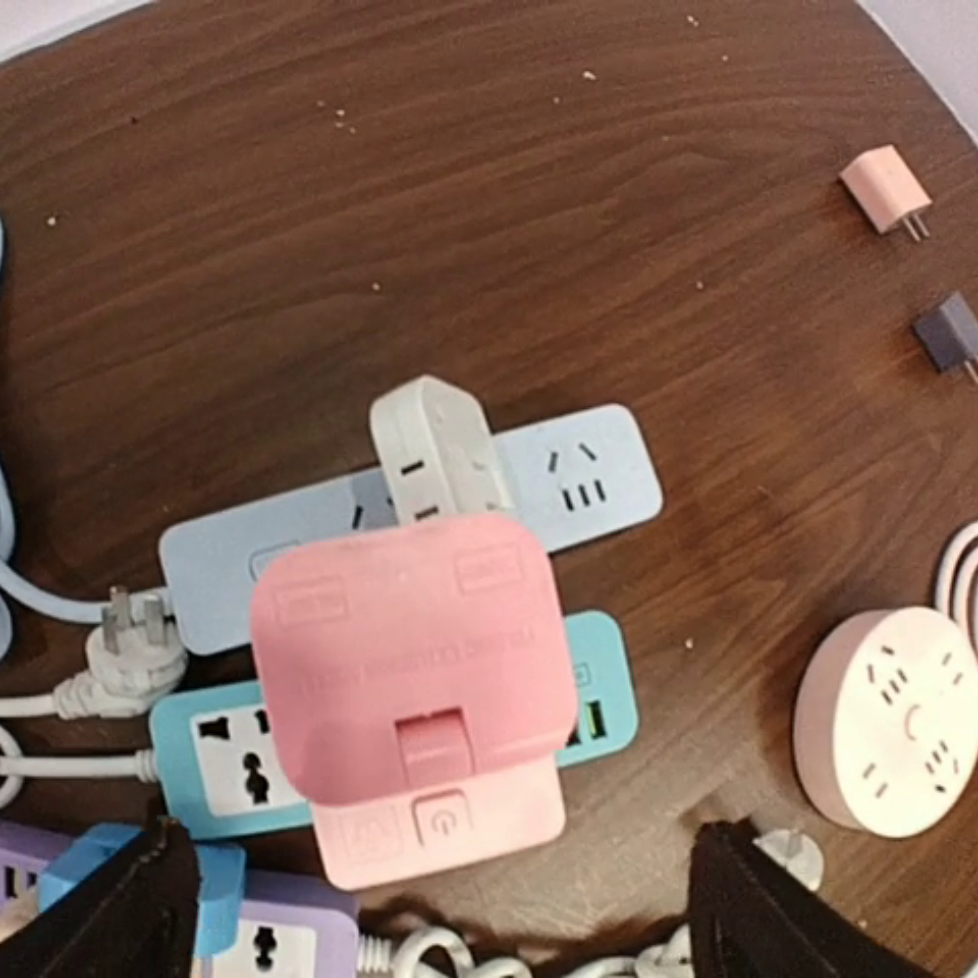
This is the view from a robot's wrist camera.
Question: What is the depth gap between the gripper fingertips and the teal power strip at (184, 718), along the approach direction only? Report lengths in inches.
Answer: 3.6 in

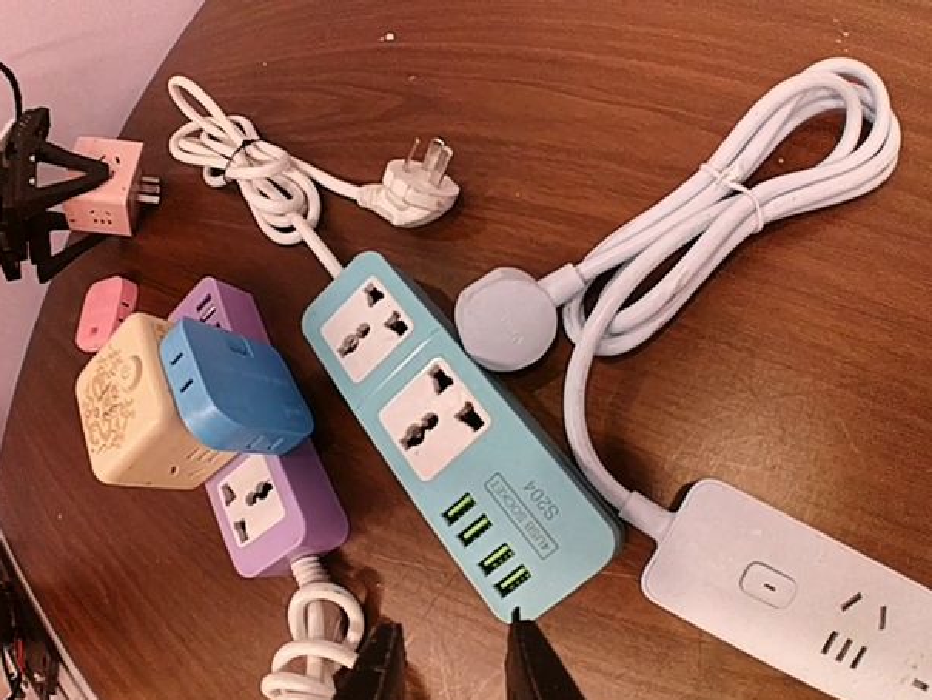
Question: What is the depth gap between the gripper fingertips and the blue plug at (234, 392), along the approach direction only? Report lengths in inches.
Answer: 4.0 in

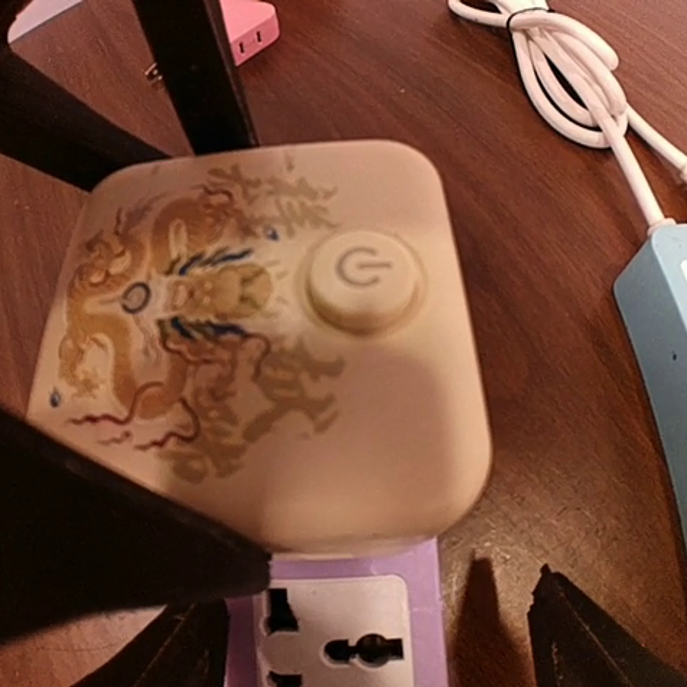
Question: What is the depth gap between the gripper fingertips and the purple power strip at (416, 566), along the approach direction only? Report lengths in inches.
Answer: 0.3 in

